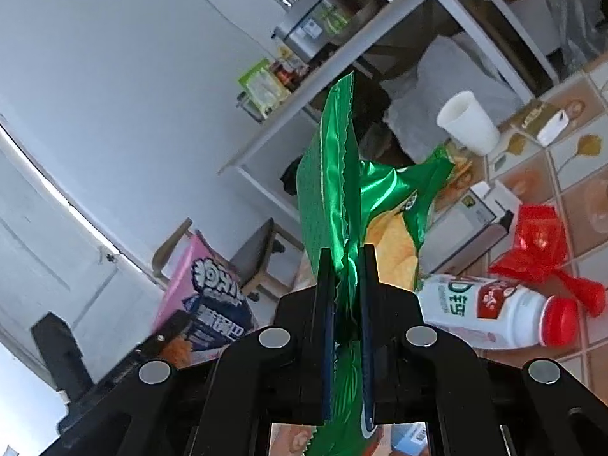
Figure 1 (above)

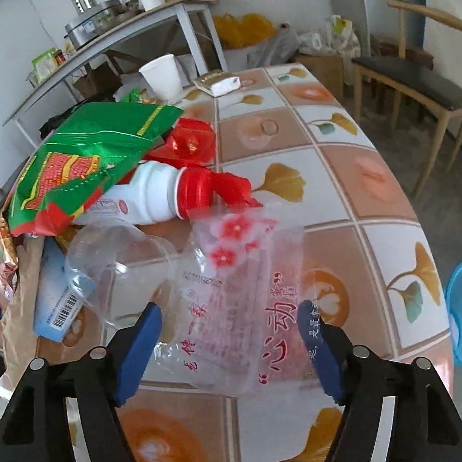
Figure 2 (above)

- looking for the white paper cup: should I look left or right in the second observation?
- Left.
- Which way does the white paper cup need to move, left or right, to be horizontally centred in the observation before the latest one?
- Left.
